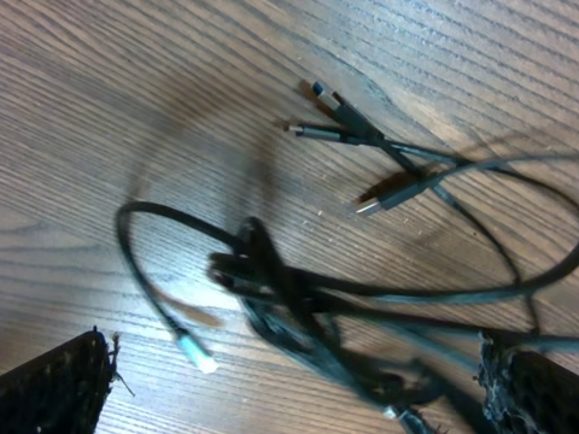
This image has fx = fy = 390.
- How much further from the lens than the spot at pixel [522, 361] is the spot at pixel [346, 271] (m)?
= 0.171
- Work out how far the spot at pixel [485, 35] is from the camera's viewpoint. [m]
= 0.196
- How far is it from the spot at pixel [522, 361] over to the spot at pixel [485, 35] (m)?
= 0.177
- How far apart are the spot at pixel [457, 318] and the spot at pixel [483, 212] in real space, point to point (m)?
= 0.081
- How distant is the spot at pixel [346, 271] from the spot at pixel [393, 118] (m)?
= 0.099
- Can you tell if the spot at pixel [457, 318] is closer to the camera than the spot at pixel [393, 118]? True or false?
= false
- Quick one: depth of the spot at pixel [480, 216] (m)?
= 0.238
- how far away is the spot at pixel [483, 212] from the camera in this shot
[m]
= 0.237
